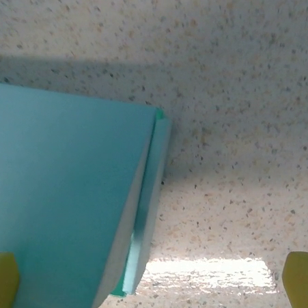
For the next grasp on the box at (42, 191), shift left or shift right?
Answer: left
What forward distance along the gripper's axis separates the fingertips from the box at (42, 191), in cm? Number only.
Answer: 3.1
